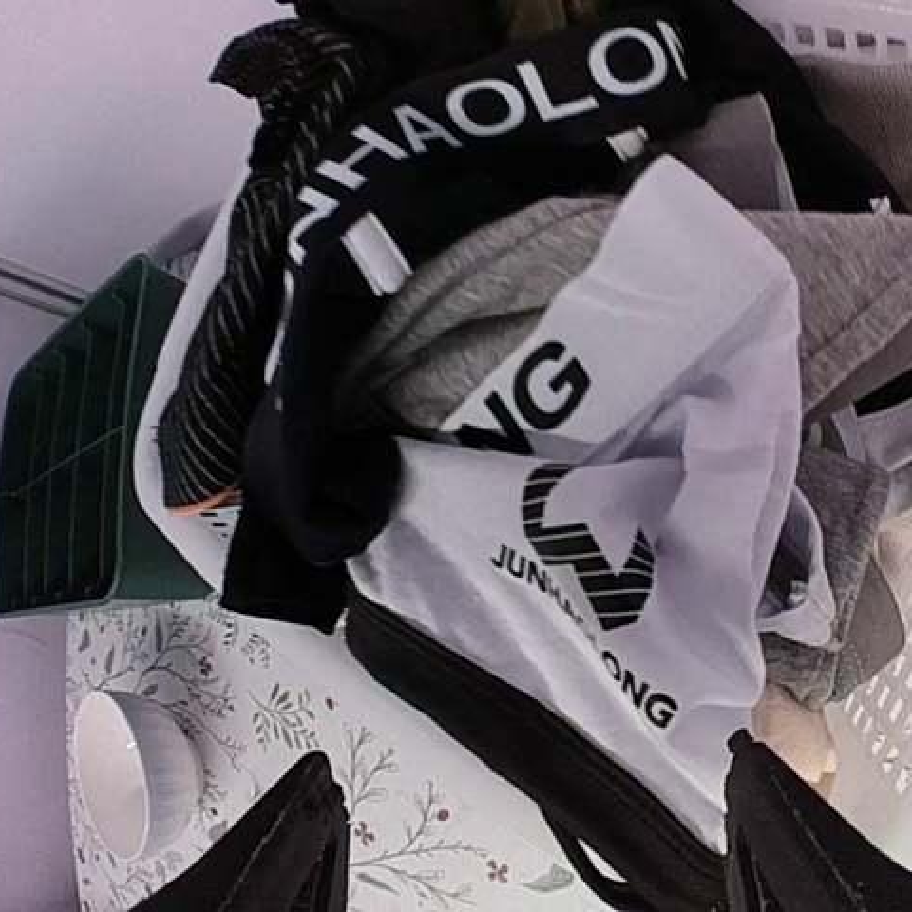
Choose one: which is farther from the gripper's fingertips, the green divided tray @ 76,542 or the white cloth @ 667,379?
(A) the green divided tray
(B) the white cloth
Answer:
(A) the green divided tray
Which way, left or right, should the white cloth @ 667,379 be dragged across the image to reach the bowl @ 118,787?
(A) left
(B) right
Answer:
(A) left
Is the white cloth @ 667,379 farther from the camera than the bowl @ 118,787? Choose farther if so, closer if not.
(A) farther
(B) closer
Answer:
(B) closer
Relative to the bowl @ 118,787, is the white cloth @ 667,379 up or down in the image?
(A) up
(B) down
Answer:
(A) up
